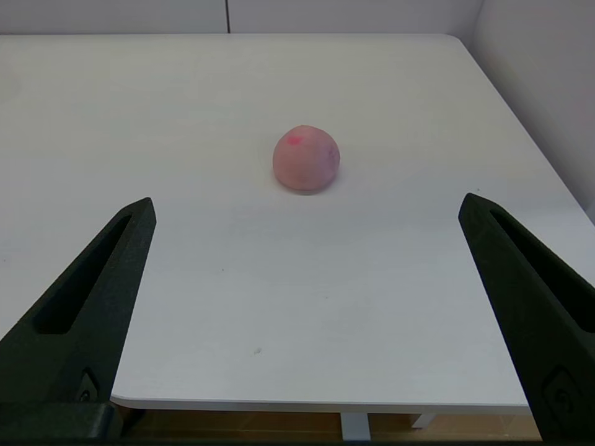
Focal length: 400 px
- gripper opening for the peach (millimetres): 62
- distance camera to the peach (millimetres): 349
